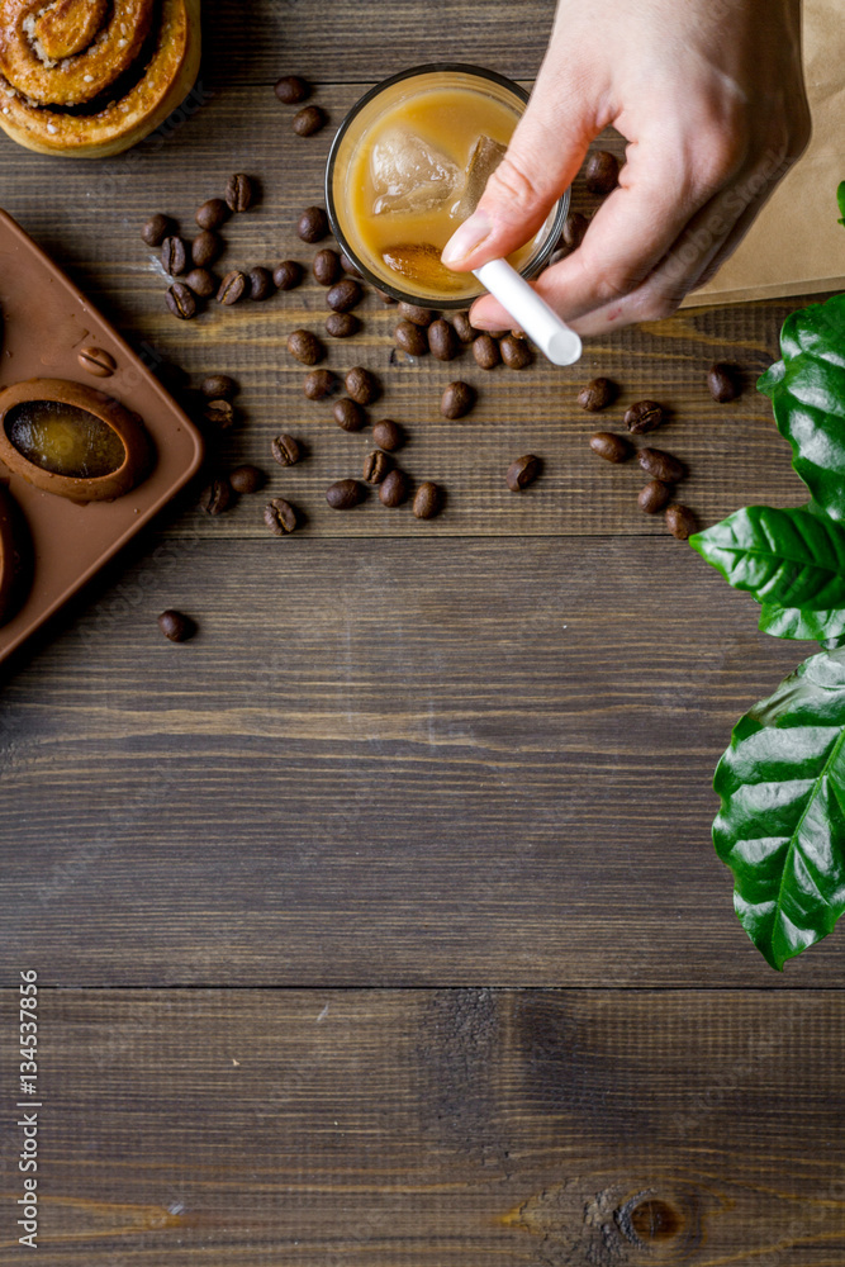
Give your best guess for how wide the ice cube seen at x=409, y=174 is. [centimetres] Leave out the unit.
2.9
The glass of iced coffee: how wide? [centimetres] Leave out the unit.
8.0
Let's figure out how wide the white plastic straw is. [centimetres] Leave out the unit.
1.0
